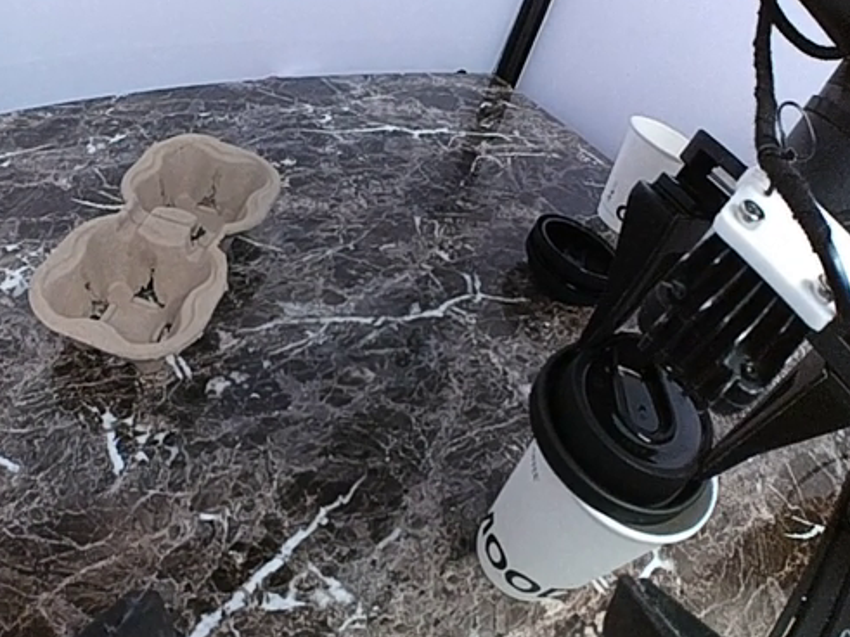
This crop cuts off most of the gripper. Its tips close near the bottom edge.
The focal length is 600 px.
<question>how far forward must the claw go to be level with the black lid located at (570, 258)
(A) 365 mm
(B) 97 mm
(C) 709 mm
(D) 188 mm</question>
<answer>(A) 365 mm</answer>
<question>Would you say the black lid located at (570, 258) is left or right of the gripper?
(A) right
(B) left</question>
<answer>(A) right</answer>
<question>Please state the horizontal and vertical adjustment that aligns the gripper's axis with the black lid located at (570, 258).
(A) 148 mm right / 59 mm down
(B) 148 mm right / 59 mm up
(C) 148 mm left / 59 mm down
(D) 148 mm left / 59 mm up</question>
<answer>(A) 148 mm right / 59 mm down</answer>
